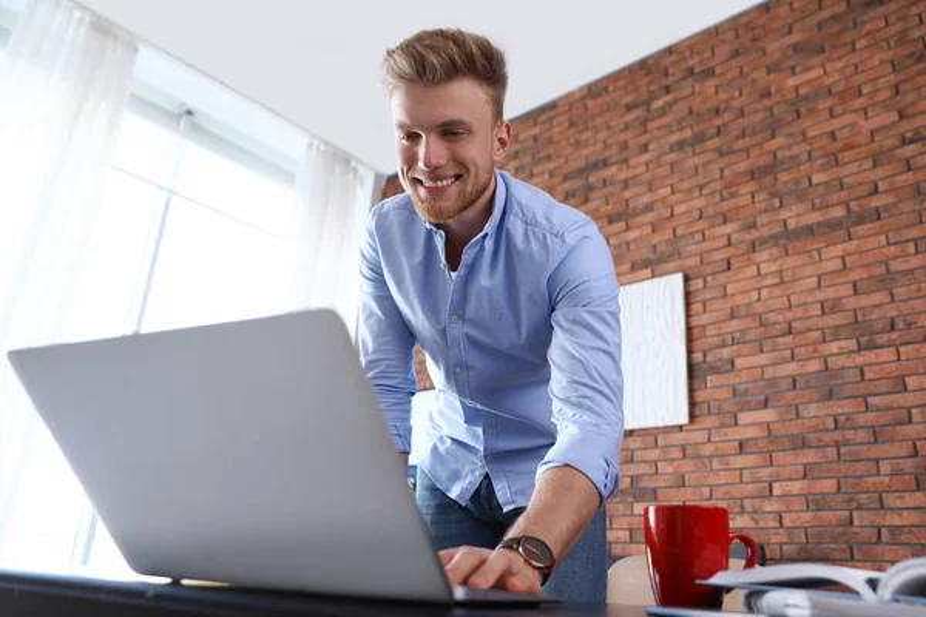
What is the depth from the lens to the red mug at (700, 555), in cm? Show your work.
Edges: (645, 554), (758, 554)
True size across the line of sight ≈ 11.2 cm
Size in the image = 758 - 645 = 113 px
Focal length ≈ 770 px
Depth = focal length × true size / size in the image = 770 × 11.2 / 113 = 76.3 cm
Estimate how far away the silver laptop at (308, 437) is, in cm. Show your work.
Edges: (8, 357), (542, 601)
True size across the line of sight ≈ 37.2 cm
Size in the image = √((542 - 8)² + (601 - 357)²) = 587 px
Depth = focal length × true size / size in the image = 770 × 37.2 / 587 = 48.8 cm
